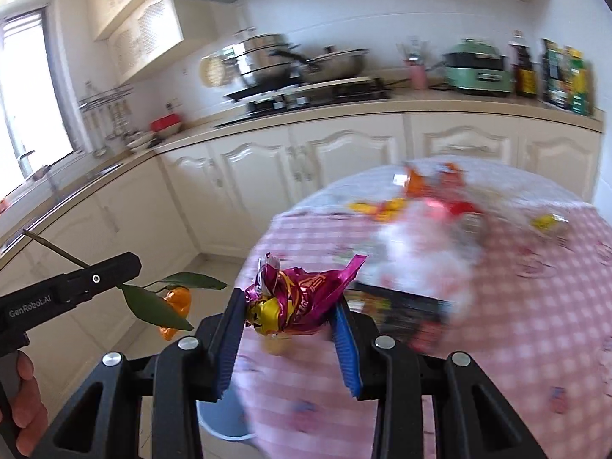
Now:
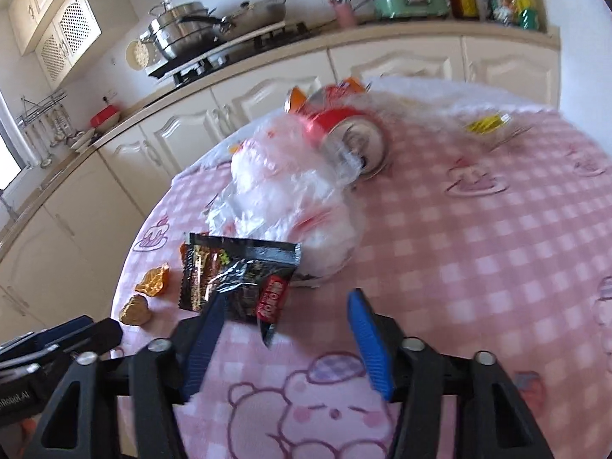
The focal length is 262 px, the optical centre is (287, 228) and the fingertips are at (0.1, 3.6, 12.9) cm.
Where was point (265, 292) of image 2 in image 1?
[421, 331]
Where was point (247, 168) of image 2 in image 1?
[403, 239]
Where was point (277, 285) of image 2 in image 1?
[433, 328]
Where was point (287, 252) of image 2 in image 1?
[432, 305]
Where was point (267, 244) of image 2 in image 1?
[418, 298]
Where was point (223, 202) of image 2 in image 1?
[378, 260]
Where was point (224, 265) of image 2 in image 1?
[385, 309]
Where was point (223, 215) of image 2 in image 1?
[380, 271]
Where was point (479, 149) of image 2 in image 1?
[537, 240]
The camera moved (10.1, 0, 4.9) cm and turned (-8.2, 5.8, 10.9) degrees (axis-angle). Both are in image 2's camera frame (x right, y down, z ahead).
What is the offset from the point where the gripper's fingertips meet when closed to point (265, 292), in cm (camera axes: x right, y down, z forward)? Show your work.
In image 1: (421, 331)
Lens distortion: too large to triangulate
Depth by eye ≈ 12.8 cm
Right of the camera = (x − centre x) × depth / focal length = (265 − 287) × 12.8 / 262 = -1.1 cm
Down from the camera = (y − centre y) × depth / focal length = (292 − 228) × 12.8 / 262 = 3.1 cm
Offset = (right, down, depth) − fingertips = (-1.1, 3.1, 12.8) − (0.1, 3.6, 12.9) = (-1.2, -0.5, -0.1) cm
Would the fingertips close on that exact spot? yes
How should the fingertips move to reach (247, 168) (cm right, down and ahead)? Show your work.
In image 1: (403, 239)
Lens distortion: too large to triangulate
Depth by eye ≈ 16.5 cm
Right of the camera = (x − centre x) × depth / focal length = (247 − 287) × 16.5 / 262 = -2.5 cm
Down from the camera = (y − centre y) × depth / focal length = (168 − 228) × 16.5 / 262 = -3.8 cm
Offset = (right, down, depth) − fingertips = (-2.5, -3.8, 16.5) − (0.1, 3.6, 12.9) = (-2.6, -7.4, 3.6) cm
Would the fingertips close on that exact spot? no
